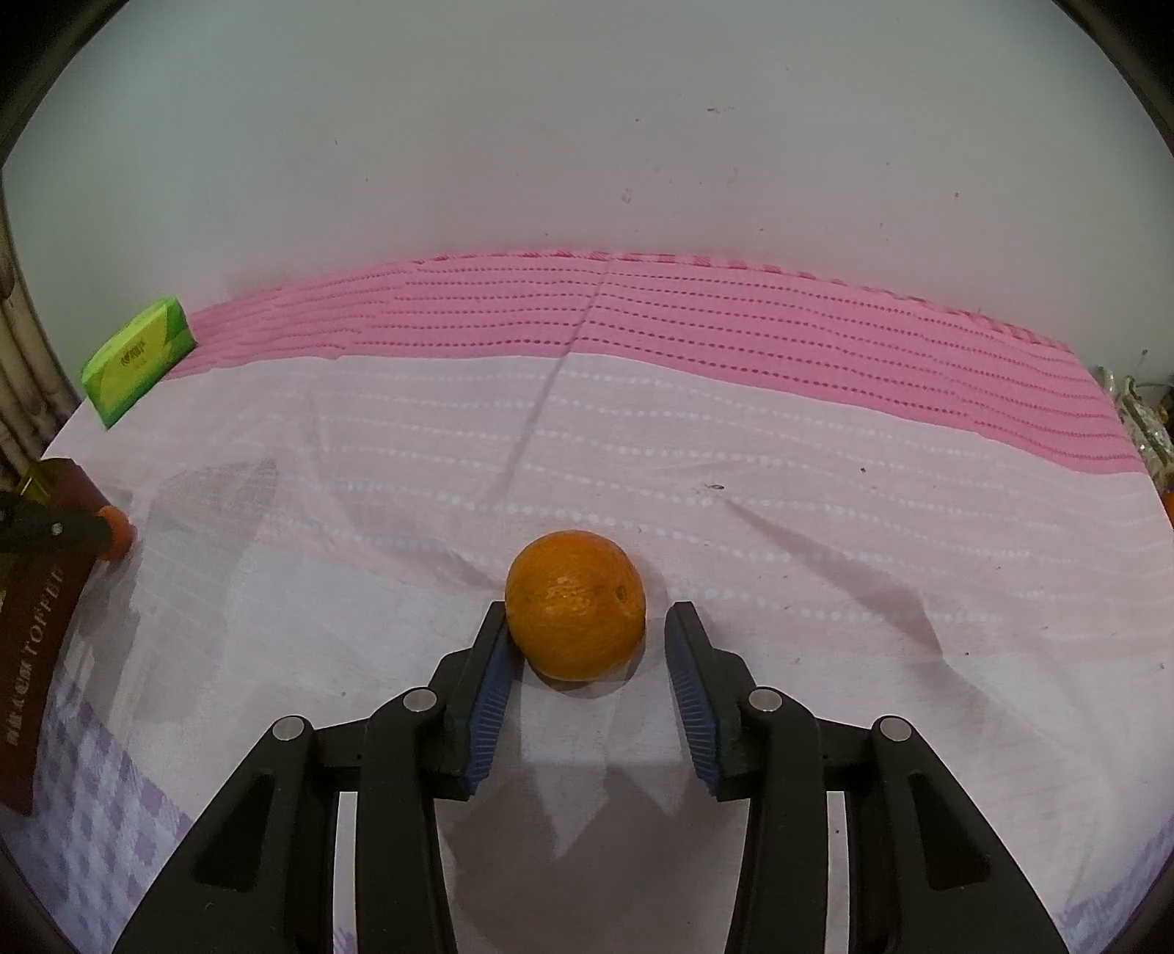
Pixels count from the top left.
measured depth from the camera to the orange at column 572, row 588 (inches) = 4
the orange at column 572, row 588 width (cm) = 3
